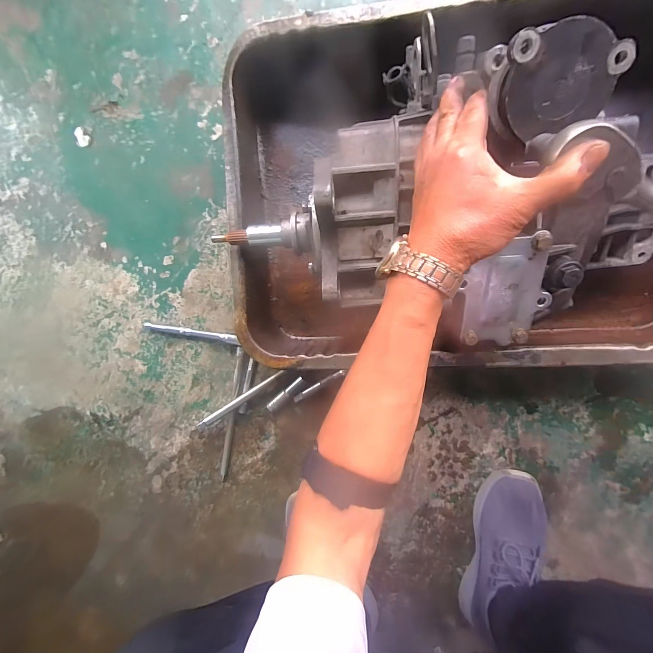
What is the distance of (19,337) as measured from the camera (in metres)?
0.60

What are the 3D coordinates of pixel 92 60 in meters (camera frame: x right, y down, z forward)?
(-0.390, -0.444, 0.533)

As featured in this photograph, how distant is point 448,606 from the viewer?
54.7cm

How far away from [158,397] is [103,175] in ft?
1.32

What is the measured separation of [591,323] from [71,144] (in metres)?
0.89

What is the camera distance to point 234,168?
0.42 metres

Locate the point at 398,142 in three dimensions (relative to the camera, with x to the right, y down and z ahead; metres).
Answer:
(0.068, -0.175, 0.303)

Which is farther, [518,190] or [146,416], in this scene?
[146,416]

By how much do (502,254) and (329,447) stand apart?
9.91 inches

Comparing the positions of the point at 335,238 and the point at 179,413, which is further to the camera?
the point at 179,413

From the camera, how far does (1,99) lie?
1.868ft

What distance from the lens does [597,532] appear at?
0.51 metres

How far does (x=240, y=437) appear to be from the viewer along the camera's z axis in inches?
22.35

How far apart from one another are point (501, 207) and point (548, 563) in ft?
1.98

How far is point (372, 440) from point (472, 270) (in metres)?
0.20

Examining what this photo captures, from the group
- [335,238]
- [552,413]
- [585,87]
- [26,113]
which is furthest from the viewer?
[26,113]

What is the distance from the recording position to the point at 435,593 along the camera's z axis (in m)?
0.55

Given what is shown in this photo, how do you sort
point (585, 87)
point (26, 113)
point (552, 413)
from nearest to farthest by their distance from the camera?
point (585, 87), point (552, 413), point (26, 113)

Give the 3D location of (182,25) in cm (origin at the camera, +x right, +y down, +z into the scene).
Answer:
(-23.3, -48.5, 51.5)

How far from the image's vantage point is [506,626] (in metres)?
0.42

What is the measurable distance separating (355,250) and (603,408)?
0.47m

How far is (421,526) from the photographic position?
53.8 cm
